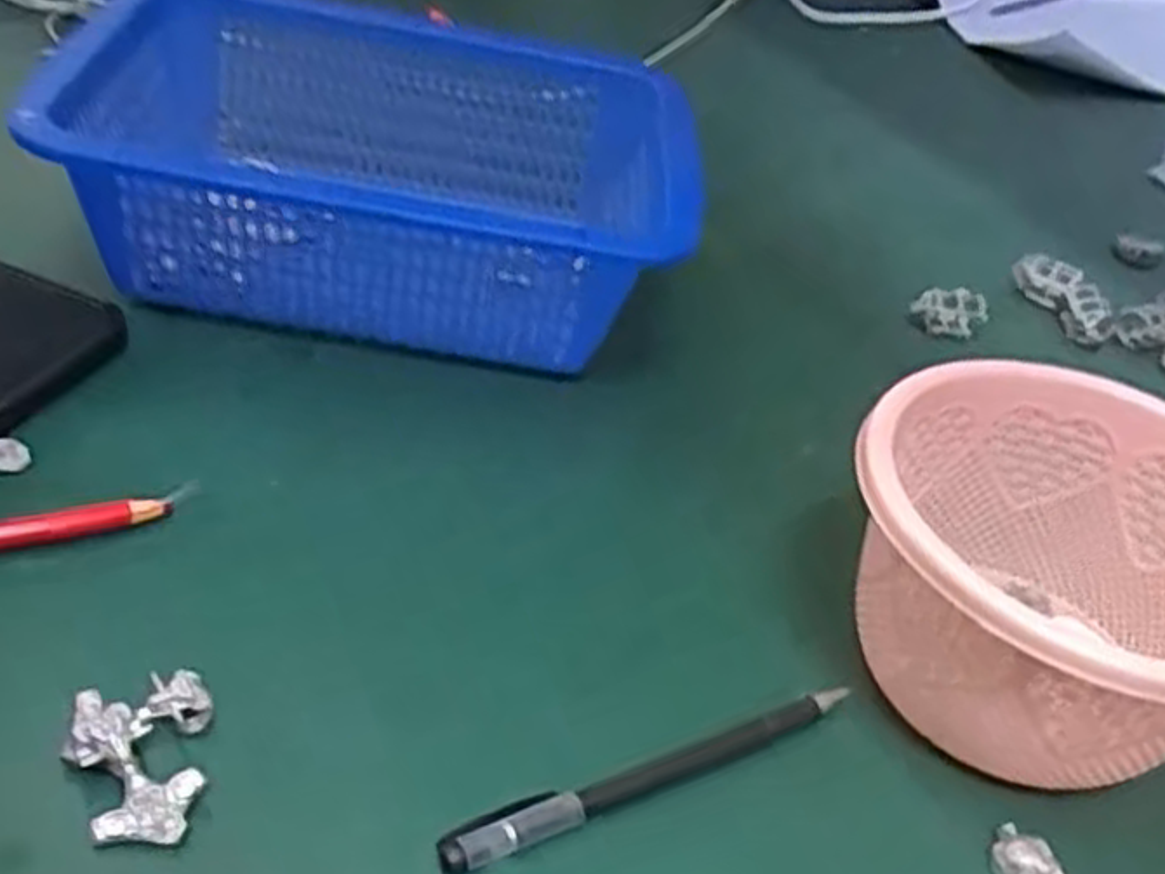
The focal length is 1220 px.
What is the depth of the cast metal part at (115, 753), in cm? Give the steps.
Opposite edges: (153, 673), (153, 846)
Actual span ≈ 4.8 cm
Apparent span = 846 − 673 = 173 px
Distance from the camera = focal length × actual span / apparent span = 1220 × 4.8 / 173 = 33.8 cm
